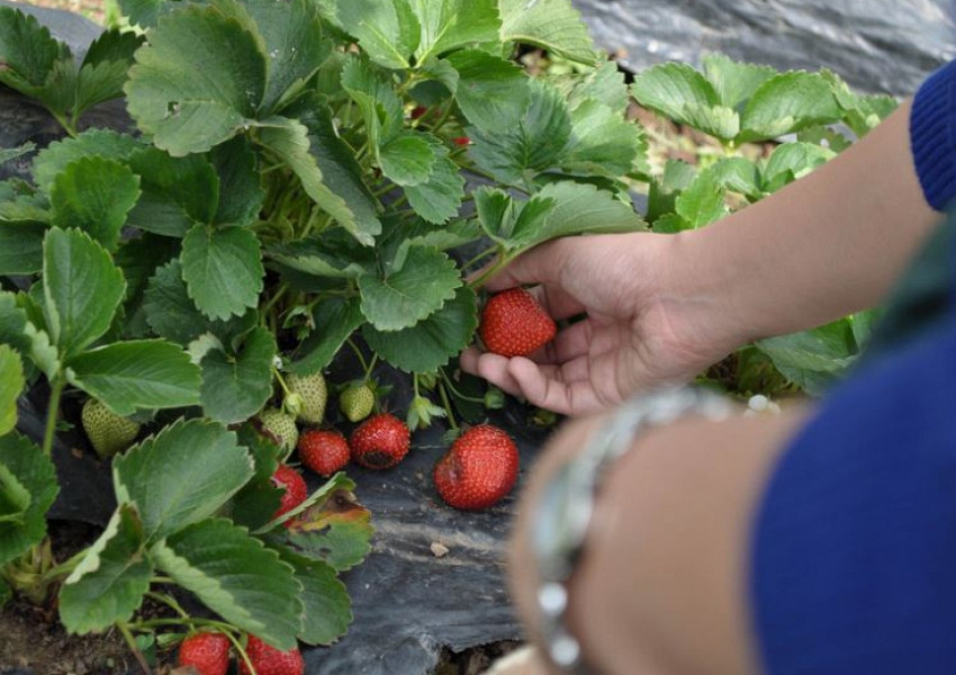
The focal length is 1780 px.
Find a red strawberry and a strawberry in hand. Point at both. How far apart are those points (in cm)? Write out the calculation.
Red strawberry: pixel (477, 468), depth ≈ 85.2 cm
Strawberry in hand: pixel (515, 324), depth ≈ 86.5 cm
Gap in the image plane ≈ 7.2 cm
Depth gap = 86.5 - 85.2 = 1.3 cm
Straight-line distance = √(gap in the image plane² + depth gap²) = √(7.2² + 1.3²) = 7.3 cm
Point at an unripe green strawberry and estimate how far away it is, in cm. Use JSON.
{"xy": [107, 429], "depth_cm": 78.3}
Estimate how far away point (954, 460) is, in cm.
44.6
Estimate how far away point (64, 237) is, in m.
0.721
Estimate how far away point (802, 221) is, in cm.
77.8
